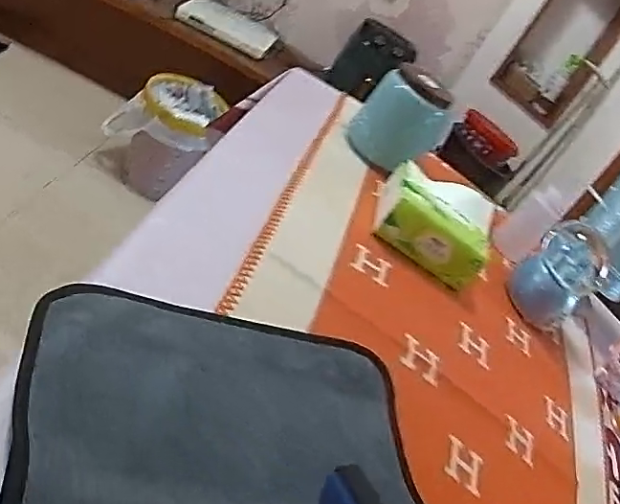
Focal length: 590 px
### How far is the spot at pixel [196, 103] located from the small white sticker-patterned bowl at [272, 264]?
no small white sticker-patterned bowl in this image

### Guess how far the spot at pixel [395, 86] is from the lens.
78.0 centimeters

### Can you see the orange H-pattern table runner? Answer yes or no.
yes

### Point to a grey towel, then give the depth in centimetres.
[199, 433], 35.9 centimeters

